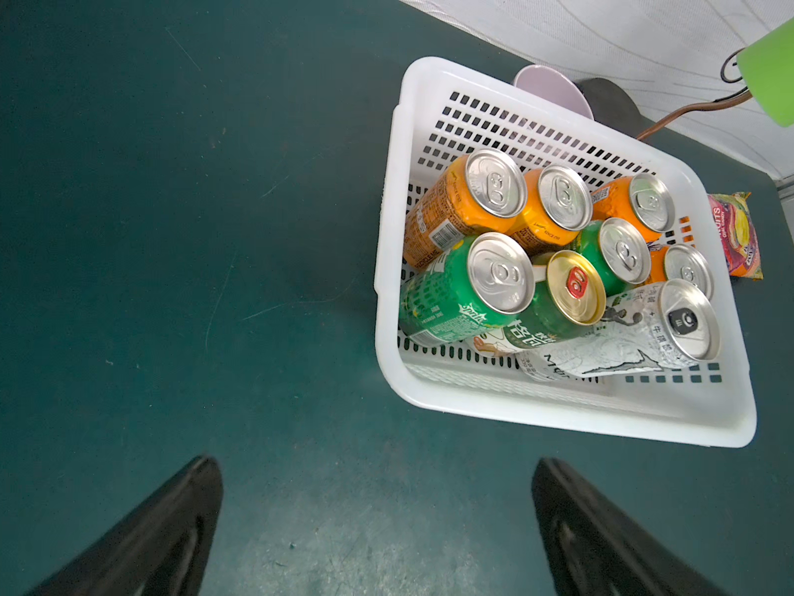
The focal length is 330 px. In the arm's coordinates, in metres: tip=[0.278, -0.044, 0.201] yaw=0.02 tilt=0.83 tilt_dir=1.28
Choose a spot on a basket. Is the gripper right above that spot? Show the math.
Basket: at (550, 407)
Where the gripper would land: (302, 429)
Error right in the picture ~ 0.151 m
Error up in the picture ~ 0.016 m
Picture right, in the arm's axes = (cos(yaw), sin(yaw)) = (cos(0.02), sin(0.02)) = (1.000, 0.020)
Picture up, in the arm's axes = (-sin(yaw), cos(yaw)) = (-0.020, 1.000)
Move = error right * picture right + error up * picture up = 0.151 * (1.000, 0.020) + 0.016 * (-0.020, 1.000) = (0.151, 0.019) m
New position = tip + move = (0.278, -0.044) + (0.151, 0.019) = (0.429, -0.025) m
Distance to move = sqrt(0.151**2 + 0.019**2) = 0.152 m
Lined up (within 0.02 m)? 0.152 >= 0.02, so no
